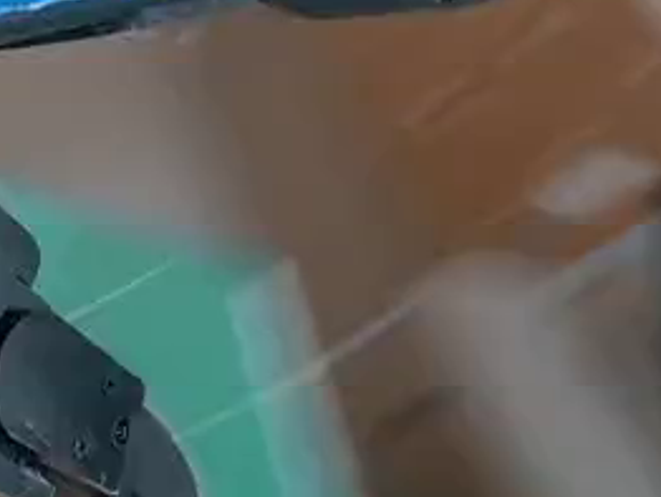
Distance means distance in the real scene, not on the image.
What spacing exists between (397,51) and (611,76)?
0.635m

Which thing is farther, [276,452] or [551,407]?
[551,407]

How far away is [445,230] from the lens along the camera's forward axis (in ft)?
7.331

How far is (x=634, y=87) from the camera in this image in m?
1.970

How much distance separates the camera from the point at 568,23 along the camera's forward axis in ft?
6.948

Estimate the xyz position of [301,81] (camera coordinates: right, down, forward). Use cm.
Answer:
(-7.1, -40.3, 236.2)

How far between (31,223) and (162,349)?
8.9 centimetres

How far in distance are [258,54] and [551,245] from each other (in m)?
0.814

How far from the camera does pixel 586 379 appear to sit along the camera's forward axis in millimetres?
1284

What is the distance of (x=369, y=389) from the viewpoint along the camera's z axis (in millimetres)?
1728

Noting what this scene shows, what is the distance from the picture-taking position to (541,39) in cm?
215.7

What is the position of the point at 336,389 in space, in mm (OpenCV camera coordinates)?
(10, 232, 1680)

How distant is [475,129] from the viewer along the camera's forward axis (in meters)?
2.236

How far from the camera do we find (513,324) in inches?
51.47

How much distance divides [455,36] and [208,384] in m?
1.974

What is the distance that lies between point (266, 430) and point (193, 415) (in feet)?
0.140

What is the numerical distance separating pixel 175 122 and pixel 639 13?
0.966 metres

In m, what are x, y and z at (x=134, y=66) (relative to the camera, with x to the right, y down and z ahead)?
(-0.384, -0.358, 1.914)

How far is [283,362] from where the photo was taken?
1.768 ft
